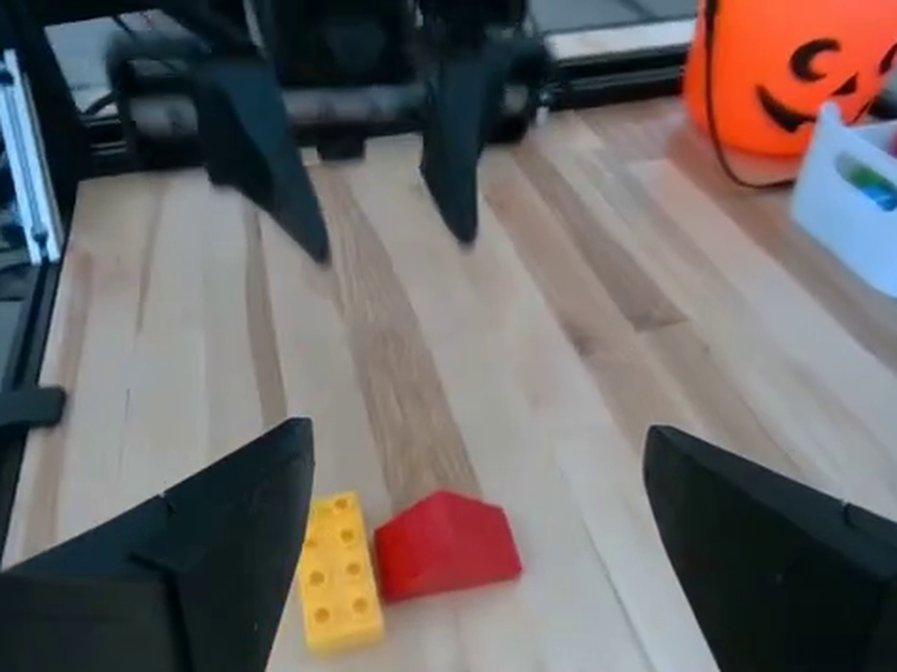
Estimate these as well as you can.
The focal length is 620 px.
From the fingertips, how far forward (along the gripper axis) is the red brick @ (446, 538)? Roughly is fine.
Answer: 0.12 metres.
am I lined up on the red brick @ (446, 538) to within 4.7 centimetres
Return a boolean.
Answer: False
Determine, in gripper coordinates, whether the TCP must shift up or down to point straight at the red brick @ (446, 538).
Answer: Down.
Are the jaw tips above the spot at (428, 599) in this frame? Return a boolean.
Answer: True.
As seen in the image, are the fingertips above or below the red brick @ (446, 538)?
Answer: Above.
